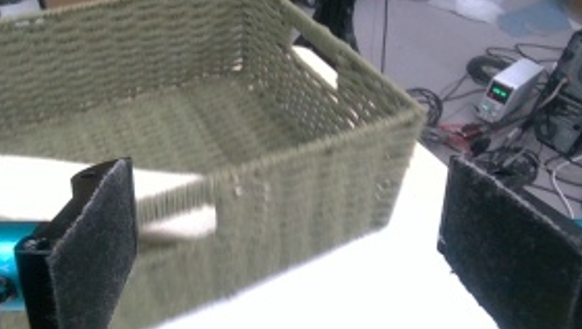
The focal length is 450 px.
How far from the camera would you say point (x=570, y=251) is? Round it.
7 cm
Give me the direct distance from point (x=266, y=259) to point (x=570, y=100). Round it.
139 cm
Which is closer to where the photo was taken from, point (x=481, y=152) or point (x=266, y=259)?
point (x=266, y=259)
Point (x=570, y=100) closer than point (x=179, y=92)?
no
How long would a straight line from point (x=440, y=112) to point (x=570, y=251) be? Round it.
158 cm
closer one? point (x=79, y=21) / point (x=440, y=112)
point (x=79, y=21)
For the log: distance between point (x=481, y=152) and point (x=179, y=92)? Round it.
121 cm
